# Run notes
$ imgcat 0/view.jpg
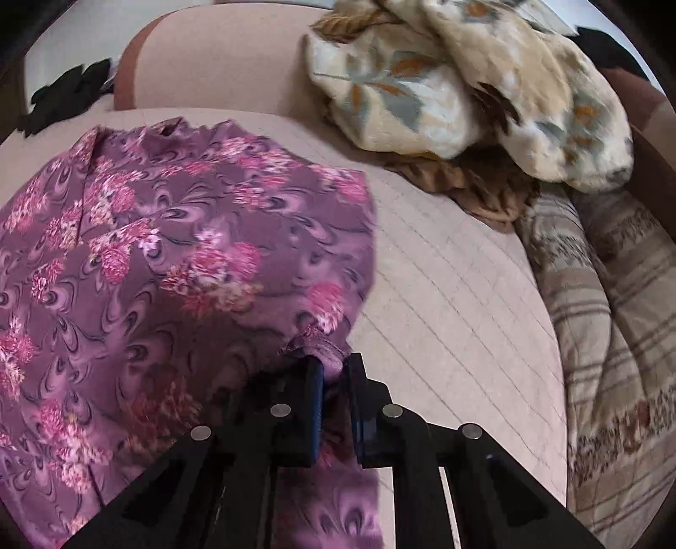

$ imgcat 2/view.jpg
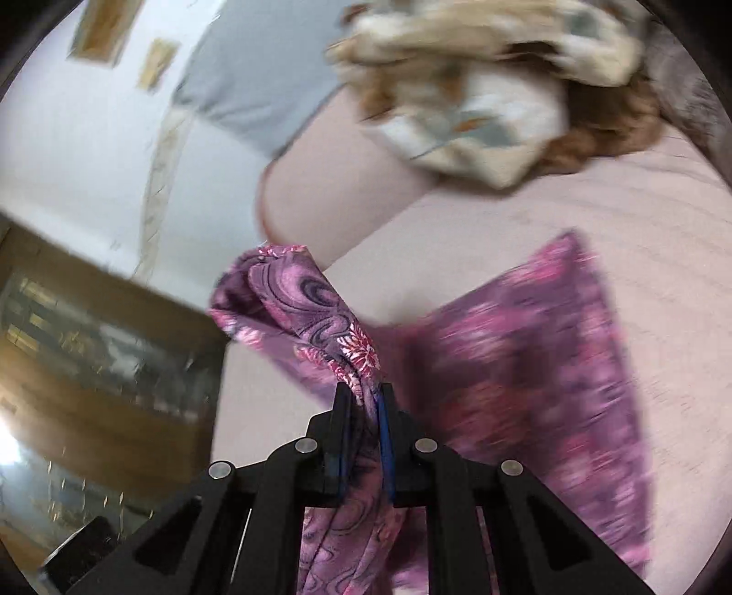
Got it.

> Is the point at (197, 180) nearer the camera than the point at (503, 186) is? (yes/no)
no
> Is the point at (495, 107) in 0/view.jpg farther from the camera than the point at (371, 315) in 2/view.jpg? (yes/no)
no
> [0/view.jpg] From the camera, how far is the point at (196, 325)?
around 11 centimeters
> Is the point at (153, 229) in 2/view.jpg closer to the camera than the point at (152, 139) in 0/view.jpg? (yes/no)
no
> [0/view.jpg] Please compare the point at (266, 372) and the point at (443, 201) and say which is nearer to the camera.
the point at (266, 372)
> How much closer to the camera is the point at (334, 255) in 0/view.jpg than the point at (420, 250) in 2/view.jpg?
24 centimeters
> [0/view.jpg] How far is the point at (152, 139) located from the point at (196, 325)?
around 21 centimeters
